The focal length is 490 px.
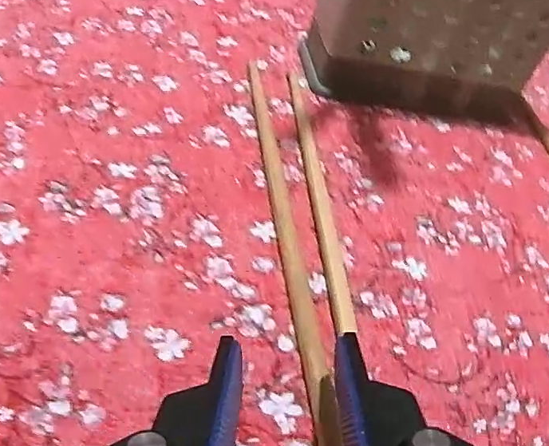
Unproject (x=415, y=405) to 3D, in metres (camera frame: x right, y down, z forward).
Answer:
(0.028, 0.036, 0.090)

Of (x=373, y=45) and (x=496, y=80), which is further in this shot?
(x=496, y=80)

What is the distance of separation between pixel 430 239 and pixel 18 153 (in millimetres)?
168

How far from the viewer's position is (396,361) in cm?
15.3

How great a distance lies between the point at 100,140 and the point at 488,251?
16.8 cm

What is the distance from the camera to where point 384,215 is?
195 mm

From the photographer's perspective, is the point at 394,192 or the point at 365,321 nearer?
the point at 365,321

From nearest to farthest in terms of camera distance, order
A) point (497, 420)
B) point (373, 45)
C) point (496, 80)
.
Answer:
point (497, 420), point (373, 45), point (496, 80)

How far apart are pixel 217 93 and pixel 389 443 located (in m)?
0.183

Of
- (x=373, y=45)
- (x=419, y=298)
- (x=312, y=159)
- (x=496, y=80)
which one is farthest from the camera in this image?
(x=496, y=80)

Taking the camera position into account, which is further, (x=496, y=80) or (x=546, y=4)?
(x=496, y=80)

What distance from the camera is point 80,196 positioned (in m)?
0.168

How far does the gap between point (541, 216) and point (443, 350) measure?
0.108 metres

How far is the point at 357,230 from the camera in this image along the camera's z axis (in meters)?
0.187

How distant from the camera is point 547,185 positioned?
9.53 inches

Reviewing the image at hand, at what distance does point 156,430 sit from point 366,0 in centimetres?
19.3

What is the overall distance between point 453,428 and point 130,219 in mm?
129

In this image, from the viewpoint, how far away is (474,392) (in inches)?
5.90

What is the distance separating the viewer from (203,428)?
0.083 metres

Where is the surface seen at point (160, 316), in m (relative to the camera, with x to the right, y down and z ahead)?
(-0.035, 0.028, 0.146)

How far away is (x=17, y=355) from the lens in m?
0.126

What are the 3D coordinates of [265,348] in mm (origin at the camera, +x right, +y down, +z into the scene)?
(-3, 38, 147)

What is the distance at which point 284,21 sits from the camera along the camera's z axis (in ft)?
0.942
